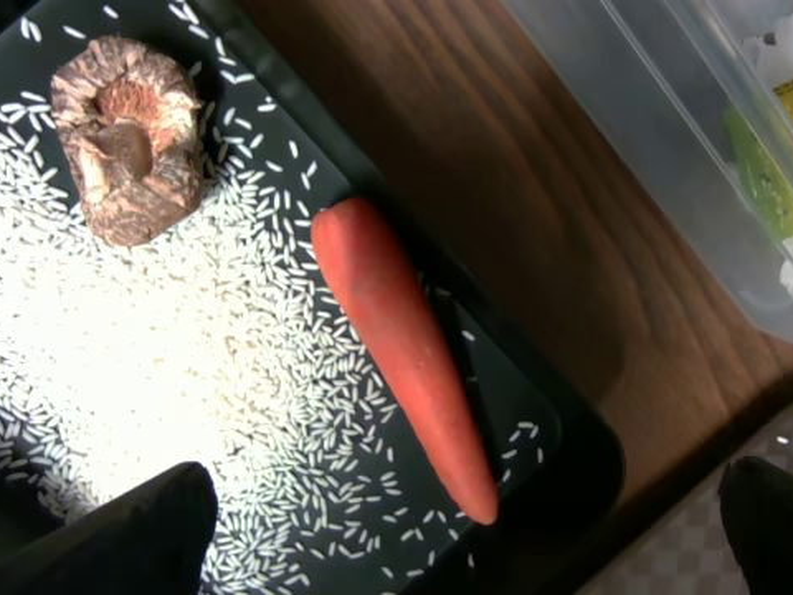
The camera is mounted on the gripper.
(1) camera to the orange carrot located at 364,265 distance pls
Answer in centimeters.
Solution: 18.2 cm
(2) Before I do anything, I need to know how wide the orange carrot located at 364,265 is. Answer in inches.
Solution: 1.0 in
